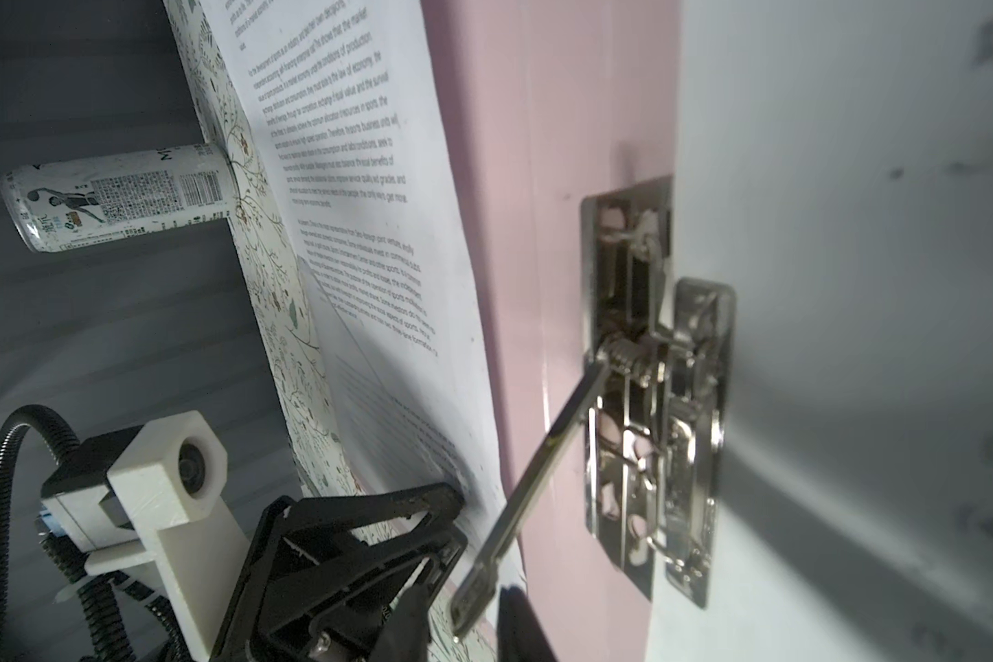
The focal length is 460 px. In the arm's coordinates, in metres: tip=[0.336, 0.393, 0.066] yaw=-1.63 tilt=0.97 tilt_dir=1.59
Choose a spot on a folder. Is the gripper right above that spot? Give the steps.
Folder: pixel (541, 160)
Where the gripper would land: (611, 503)
Error right in the picture ~ -0.032 m
Error up in the picture ~ 0.073 m
Picture right, in the arm's axes = (cos(yaw), sin(yaw)) = (cos(-1.63), sin(-1.63)) = (-0.059, -0.998)
Picture up, in the arm's axes = (-sin(yaw), cos(yaw)) = (0.998, -0.059)
Move = error right * picture right + error up * picture up = -0.032 * (-0.059, -0.998) + 0.073 * (0.998, -0.059) = (0.075, 0.028) m
Target = tip + move = (0.336, 0.393) + (0.075, 0.028) = (0.411, 0.421) m
Length of the move = sqrt(0.075**2 + 0.028**2) = 0.080 m
Lined up (within 0.02 m)? 0.080 >= 0.02, so no
